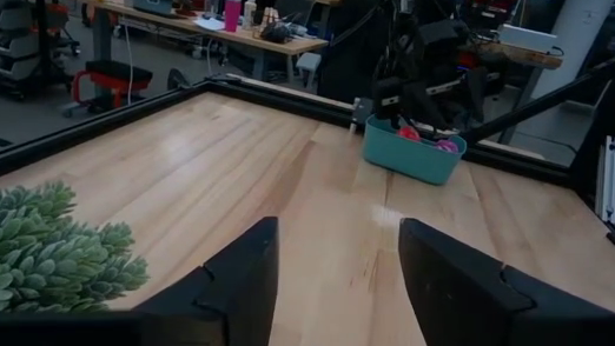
how far away is the tupperware seen at <410, 154> from the camera in this shot
[A] 36.0 centimeters
[B] 22.5 centimeters
[C] 91.7 centimeters
[D] 57.5 centimeters
Answer:
D
What's the 3D distance the tupperware seen at <410, 154> to point <344, 319>?
[A] 33.1 centimeters
[B] 15.8 centimeters
[C] 7.6 centimeters
[D] 3.6 centimeters
Answer:
A
What's the depth to point <302, 73>?
[A] 231.1 centimeters
[B] 89.0 centimeters
[C] 143.5 centimeters
Answer:
A
So how far is point <436, 34> from point <50, 45>?
[A] 121.1 centimeters
[B] 73.8 centimeters
[C] 325.5 centimeters
[D] 198.5 centimeters
Answer:
C
Checking: how far is point <502, 251> from my camera right now?
[A] 44.9 centimeters
[B] 65.2 centimeters
Answer:
A
Which would the camera see as farther away: point <436, 34> or point <50, 45>?
[A] point <50, 45>
[B] point <436, 34>
Answer:
A
What's the range from the camera to point <344, 319>?
[A] 60.3 centimeters
[B] 30.5 centimeters
Answer:
B
